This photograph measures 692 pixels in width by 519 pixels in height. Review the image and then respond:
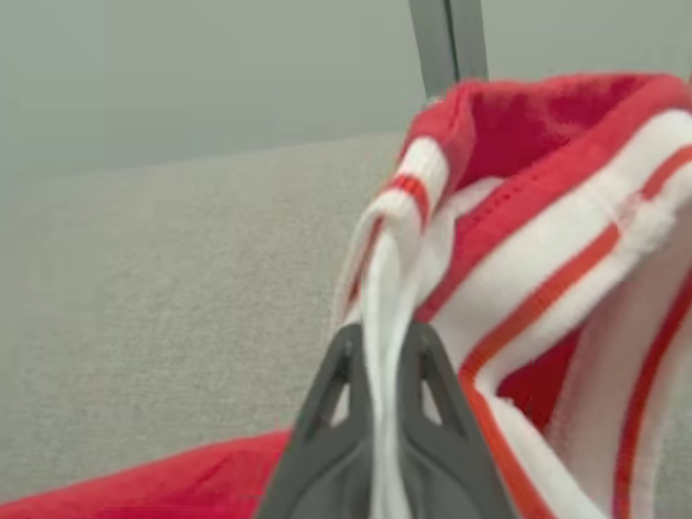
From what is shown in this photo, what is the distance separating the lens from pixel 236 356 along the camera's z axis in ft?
0.897

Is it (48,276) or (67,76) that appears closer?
(48,276)

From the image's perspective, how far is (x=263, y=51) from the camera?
773mm

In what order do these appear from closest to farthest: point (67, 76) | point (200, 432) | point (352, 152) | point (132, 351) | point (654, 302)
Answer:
point (654, 302), point (200, 432), point (132, 351), point (352, 152), point (67, 76)

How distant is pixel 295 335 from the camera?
27.5 centimetres

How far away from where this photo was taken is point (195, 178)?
1.431 feet

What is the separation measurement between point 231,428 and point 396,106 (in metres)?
0.600

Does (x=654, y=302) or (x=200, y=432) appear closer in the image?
(x=654, y=302)

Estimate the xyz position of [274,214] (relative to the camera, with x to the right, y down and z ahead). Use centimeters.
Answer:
(-3.9, -2.4, 36.5)

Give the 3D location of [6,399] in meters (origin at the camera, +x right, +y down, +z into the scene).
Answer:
(-0.149, 0.062, 0.288)

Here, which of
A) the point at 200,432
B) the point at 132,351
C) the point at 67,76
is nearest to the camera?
the point at 200,432

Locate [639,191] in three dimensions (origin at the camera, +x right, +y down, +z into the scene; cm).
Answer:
(4.8, -1.1, 10.7)

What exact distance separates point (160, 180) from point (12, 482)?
0.240 m

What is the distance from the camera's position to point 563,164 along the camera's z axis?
0.114m

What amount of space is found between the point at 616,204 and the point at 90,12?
80.4 cm

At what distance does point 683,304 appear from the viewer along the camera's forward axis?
114 mm

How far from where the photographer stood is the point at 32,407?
280mm

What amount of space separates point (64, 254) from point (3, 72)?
1.930 ft

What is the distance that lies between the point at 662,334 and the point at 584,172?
0.033 m

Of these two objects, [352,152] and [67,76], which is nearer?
[352,152]

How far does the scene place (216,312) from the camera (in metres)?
0.302

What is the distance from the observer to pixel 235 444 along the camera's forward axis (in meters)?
0.208

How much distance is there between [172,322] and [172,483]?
0.365 ft
